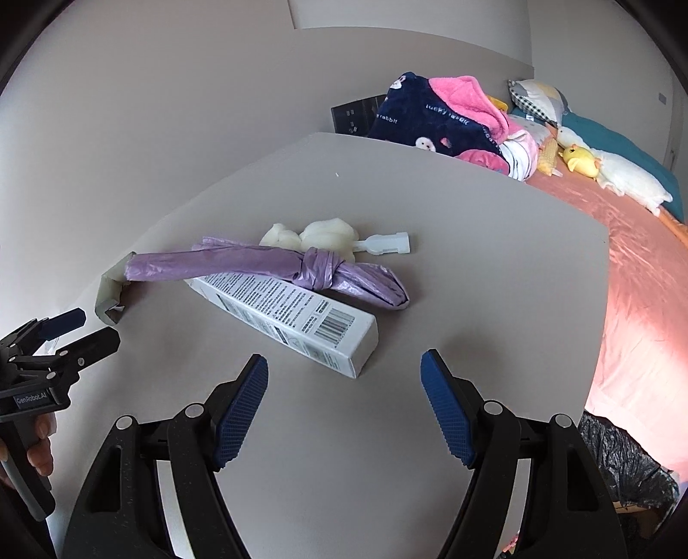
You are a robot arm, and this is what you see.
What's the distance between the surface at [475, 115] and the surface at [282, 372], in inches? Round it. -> 20 in
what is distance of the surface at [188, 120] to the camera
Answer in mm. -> 272 mm
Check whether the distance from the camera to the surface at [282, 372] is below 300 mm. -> yes
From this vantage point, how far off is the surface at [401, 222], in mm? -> 214 mm
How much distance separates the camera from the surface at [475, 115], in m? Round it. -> 0.36 m
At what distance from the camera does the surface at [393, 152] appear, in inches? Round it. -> 12 in
